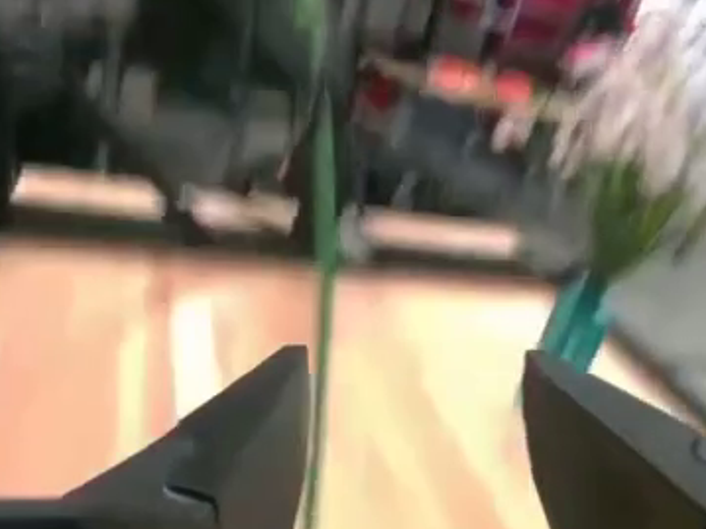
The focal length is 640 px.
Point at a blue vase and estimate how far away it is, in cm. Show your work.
Location: (577, 327)
Opposite edges: (553, 311), (606, 331)
Size in pixels = √((606 − 553)² + (331 − 311)²) = 57 px
True size ≈ 5.2 cm
Distance from the camera = focal length × true size ÷ size in pixels = 640 × 5.2 ÷ 57 = 58.4 cm
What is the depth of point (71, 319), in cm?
58.0
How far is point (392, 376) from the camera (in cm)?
62.6
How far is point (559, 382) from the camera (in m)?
0.09
